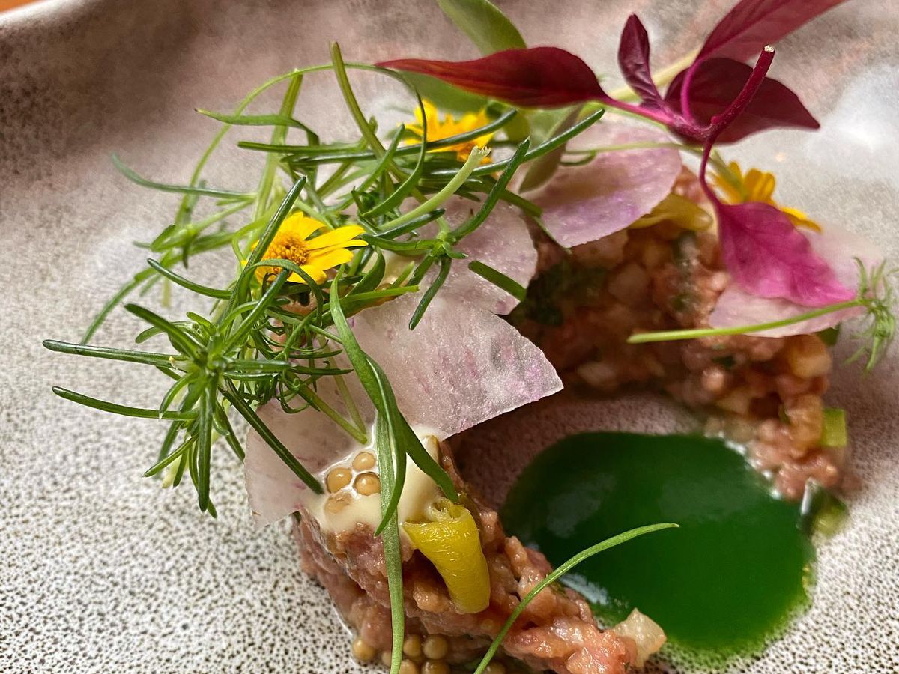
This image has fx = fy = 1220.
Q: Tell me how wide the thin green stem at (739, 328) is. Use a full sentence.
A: The thin green stem at (739, 328) has a width of 0.1 cm.
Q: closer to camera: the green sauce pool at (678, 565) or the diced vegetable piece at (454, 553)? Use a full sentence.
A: Comparing the green sauce pool at (678, 565) and the diced vegetable piece at (454, 553), the smaller distance from the camera belongs to the diced vegetable piece.
